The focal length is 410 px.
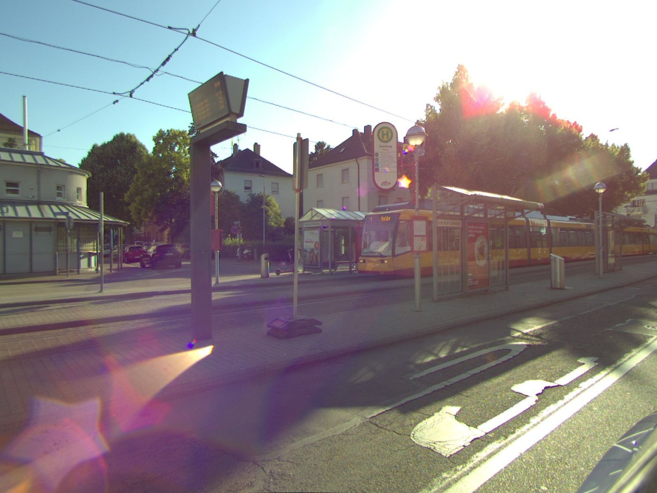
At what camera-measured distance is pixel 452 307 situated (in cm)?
887

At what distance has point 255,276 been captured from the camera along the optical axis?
18.0 meters

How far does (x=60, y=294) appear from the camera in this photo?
11.3m

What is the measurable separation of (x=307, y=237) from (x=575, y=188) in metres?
36.4

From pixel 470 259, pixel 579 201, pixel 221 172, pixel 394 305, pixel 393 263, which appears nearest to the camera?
pixel 394 305

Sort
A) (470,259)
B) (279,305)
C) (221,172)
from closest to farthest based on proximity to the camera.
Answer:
(279,305)
(470,259)
(221,172)

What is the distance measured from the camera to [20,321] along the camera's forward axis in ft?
22.8

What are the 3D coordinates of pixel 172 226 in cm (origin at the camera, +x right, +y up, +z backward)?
(-1724, 213, -4380)

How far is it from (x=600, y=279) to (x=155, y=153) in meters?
43.9

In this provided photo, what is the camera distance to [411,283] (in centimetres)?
1452

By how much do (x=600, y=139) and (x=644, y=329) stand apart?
4609cm

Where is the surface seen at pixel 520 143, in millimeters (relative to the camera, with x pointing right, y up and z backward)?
(14089, 7324, -31064)

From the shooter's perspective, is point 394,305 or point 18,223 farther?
point 18,223

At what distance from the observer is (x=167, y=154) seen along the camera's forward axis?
42.4 metres

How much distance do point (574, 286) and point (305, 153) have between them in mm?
10790

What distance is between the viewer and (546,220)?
88.2 feet

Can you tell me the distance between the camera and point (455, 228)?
34.7 ft

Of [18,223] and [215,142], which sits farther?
[18,223]

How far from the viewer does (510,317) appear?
28.1 ft

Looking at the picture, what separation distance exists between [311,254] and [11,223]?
14007 millimetres

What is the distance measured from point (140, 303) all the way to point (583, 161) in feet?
146

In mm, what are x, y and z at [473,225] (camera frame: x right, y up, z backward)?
(3813, 543, -11103)

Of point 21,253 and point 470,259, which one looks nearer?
point 470,259
